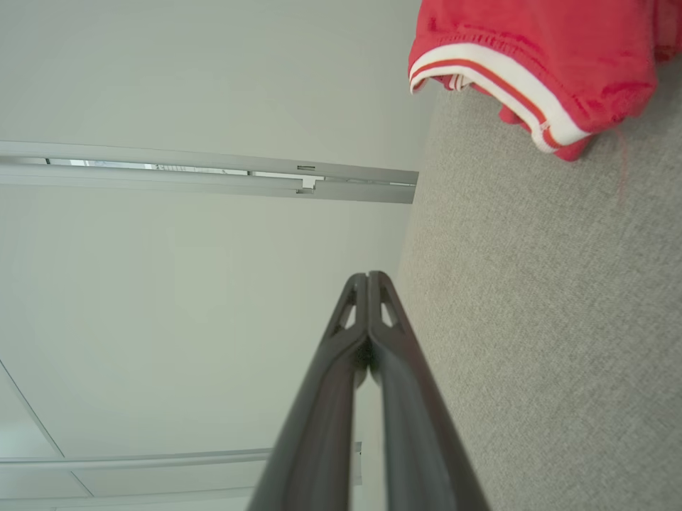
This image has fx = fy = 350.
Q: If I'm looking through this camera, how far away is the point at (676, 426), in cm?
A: Close to 11.6 cm.
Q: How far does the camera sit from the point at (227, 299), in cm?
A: Roughly 79.7 cm.
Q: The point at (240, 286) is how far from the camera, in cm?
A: About 78.1 cm.
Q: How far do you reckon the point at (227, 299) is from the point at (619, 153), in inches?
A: 30.2 in or so.
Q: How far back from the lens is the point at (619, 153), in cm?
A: Close to 14.0 cm.
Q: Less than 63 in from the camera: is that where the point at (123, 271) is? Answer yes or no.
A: yes
